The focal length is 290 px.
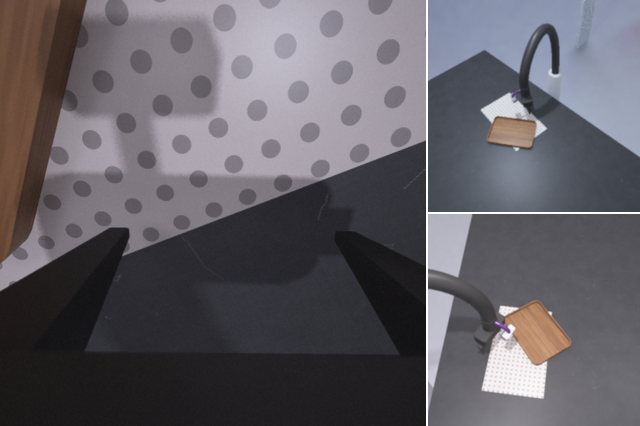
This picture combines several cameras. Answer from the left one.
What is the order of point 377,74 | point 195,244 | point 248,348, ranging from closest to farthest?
point 377,74 → point 195,244 → point 248,348

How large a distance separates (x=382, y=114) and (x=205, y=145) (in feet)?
0.229

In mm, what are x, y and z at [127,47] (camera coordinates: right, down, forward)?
(-30, -59, 104)

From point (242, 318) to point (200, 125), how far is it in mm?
108

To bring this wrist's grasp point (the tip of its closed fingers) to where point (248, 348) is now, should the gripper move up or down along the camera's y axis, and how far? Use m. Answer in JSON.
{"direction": "down", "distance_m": 0.073}

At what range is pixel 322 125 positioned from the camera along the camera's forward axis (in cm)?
11.5

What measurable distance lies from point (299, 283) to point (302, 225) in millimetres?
35

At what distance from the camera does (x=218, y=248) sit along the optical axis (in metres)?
0.143

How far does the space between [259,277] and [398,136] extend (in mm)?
88

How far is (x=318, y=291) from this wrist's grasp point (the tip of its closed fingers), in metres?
0.067

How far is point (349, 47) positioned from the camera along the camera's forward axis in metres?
0.103

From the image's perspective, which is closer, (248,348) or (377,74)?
(377,74)

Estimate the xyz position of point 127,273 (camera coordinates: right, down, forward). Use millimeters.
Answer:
(-44, 31, 150)

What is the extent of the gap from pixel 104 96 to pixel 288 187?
0.272 feet

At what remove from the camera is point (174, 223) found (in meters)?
0.136

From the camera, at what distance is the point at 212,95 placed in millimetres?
110

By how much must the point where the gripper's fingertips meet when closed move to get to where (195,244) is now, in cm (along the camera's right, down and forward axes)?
(-1.7, 0.6, 2.0)

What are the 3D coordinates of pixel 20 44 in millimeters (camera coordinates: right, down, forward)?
(-66, -58, 101)

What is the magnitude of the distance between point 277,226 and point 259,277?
31 mm

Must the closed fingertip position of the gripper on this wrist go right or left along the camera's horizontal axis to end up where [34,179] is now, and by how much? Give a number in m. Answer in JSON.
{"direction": "left", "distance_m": 0.080}

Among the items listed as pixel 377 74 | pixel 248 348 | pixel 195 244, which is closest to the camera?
pixel 377 74

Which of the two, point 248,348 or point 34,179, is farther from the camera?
point 248,348

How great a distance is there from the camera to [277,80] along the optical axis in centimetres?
10.8

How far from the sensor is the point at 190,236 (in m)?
0.140

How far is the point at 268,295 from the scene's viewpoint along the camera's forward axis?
15.6 cm

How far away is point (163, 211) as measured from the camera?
133 millimetres
